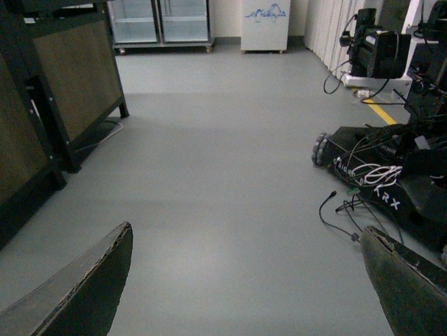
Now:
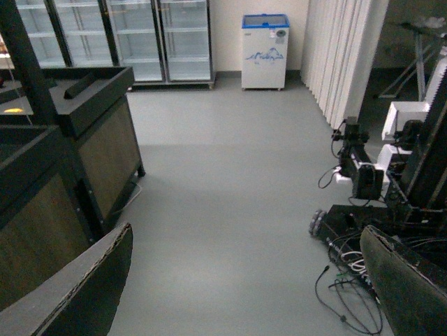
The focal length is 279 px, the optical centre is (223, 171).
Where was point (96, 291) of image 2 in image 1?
on the gripper
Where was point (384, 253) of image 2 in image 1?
on the gripper
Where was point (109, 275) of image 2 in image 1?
on the gripper
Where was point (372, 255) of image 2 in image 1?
on the gripper
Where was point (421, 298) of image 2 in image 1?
on the gripper
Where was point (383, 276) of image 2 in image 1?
on the gripper
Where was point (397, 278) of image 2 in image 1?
on the gripper
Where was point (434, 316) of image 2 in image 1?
on the gripper
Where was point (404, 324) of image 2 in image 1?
on the gripper
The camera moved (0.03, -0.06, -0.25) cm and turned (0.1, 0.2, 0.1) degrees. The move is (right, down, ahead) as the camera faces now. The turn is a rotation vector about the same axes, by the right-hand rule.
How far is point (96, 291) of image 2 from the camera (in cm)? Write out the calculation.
Match in image 1: it moves with the camera, so can't triangulate
Depth ≈ 7.6 cm
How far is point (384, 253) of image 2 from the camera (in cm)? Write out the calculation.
Match in image 1: it moves with the camera, so can't triangulate
Depth ≈ 8.6 cm
